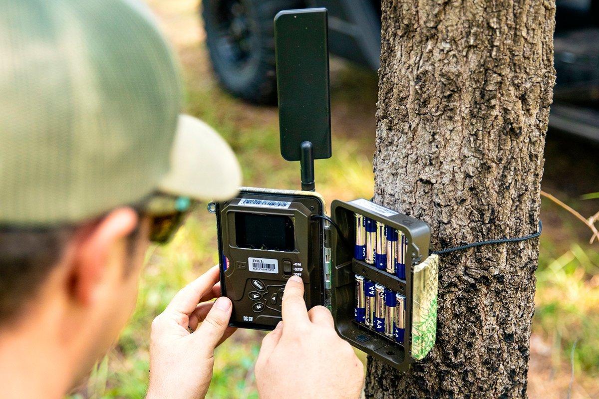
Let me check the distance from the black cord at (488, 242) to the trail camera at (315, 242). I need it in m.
0.177 m.

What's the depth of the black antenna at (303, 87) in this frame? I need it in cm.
93.5 cm.

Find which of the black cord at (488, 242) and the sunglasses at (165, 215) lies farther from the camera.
The black cord.

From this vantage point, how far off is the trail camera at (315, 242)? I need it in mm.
960 mm.

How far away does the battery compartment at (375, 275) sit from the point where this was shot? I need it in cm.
92.9 cm.

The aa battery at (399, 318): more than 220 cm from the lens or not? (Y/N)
N.

